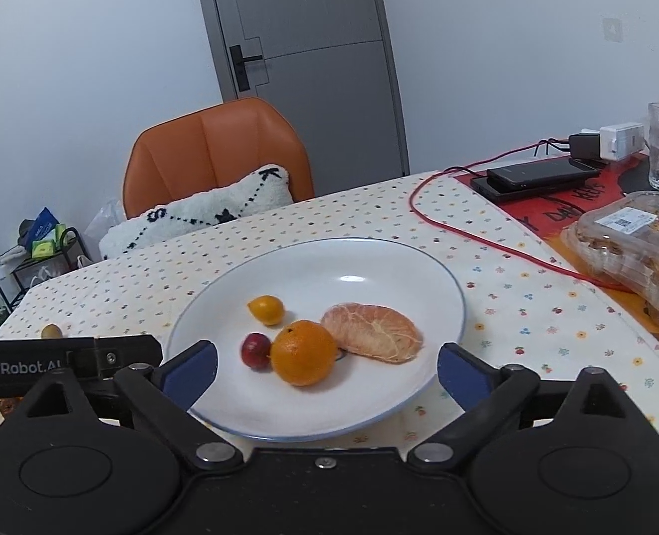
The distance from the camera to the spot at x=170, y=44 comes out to 145cm.
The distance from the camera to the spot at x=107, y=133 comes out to 158cm.
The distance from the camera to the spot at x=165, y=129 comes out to 87cm.
